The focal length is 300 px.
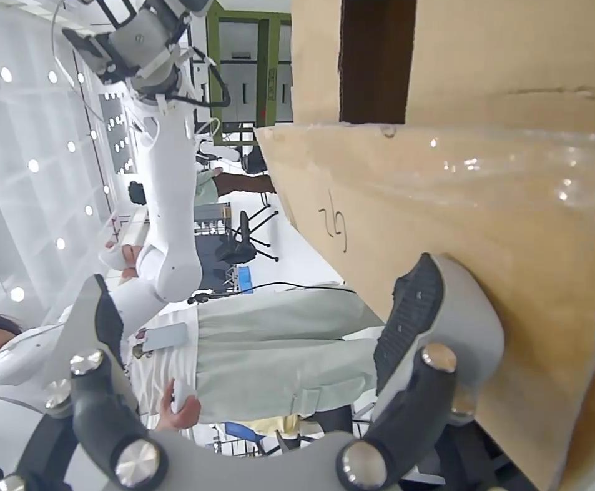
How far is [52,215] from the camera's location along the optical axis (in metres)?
4.596

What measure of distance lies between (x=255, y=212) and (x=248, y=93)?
6.777ft

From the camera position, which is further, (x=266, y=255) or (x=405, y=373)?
(x=266, y=255)

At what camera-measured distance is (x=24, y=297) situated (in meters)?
4.050

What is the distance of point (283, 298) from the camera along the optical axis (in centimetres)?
88.5

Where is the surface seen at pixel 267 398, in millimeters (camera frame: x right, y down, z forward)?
(-85, 417, 784)

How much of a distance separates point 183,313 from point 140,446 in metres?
0.840

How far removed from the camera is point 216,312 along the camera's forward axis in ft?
2.709

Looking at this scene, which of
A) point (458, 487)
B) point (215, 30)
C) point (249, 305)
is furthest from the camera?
point (215, 30)

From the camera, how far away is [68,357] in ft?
0.250

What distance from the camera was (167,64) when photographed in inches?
12.66

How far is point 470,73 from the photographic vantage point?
104mm

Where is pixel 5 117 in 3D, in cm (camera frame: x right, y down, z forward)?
(-421.3, -188.3, 373.3)

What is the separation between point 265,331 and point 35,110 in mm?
5921

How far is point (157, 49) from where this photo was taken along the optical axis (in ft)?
0.952

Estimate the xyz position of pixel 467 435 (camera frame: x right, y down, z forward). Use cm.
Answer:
(4.4, 4.9, 7.6)

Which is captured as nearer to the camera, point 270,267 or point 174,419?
point 174,419

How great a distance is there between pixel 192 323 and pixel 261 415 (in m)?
0.319

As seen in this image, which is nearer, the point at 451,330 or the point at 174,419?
the point at 451,330

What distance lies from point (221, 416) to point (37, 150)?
18.723 feet

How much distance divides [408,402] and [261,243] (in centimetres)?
353.3

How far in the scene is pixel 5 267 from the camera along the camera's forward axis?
3.813 m

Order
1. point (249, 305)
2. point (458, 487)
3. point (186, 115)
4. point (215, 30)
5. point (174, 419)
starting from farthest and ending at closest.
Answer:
1. point (215, 30)
2. point (249, 305)
3. point (174, 419)
4. point (186, 115)
5. point (458, 487)
